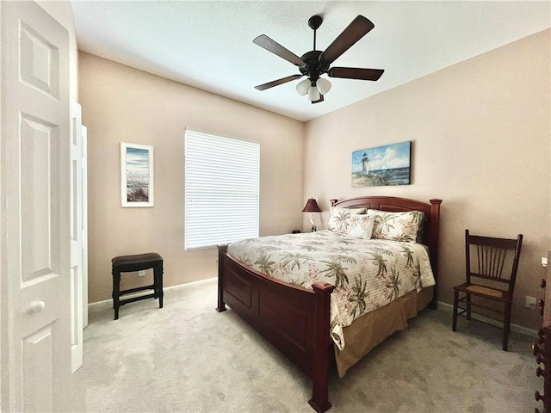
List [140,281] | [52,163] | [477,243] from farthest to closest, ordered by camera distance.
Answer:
[140,281] > [477,243] > [52,163]

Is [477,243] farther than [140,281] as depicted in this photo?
No

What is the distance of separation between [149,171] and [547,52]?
453cm

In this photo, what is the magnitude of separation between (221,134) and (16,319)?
3261mm

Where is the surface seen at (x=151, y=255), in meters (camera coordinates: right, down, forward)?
(-1.54, 0.62, 2.85)

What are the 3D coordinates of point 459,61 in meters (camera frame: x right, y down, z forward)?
(2.20, -1.74, 2.75)

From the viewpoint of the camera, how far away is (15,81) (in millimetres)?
907

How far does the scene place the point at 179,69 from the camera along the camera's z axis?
299 centimetres

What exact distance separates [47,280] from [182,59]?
8.99 feet

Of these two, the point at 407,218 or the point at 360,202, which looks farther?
the point at 360,202

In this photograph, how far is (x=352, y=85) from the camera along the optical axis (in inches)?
130

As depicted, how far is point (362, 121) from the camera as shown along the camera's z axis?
12.5 feet

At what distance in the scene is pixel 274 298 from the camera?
75.4 inches

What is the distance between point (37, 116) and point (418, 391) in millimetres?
2719

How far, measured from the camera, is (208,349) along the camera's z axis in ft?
6.72

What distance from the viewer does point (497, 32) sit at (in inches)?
88.7

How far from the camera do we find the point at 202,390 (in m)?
1.61

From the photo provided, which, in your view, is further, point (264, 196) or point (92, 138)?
point (264, 196)

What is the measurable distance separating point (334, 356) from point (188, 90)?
374 cm

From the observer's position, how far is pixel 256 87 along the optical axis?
99.3 inches

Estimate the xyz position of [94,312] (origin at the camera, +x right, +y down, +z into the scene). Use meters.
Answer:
(-2.09, 1.22, 2.64)

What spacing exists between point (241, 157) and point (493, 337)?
389 cm

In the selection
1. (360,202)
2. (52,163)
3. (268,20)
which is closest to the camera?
(52,163)
